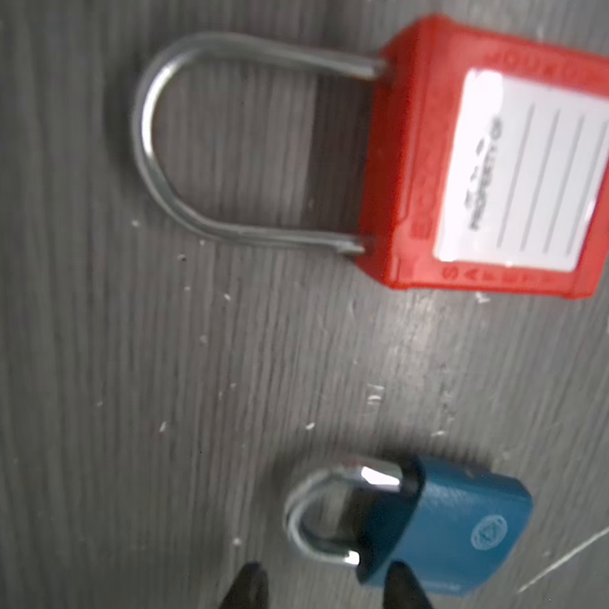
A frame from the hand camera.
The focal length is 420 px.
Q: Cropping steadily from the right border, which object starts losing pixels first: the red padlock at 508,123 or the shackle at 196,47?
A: the red padlock
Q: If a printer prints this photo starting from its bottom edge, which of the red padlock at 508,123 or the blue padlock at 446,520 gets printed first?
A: the blue padlock
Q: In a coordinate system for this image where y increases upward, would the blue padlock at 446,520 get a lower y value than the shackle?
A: yes
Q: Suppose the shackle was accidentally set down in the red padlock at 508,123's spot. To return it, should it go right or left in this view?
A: left
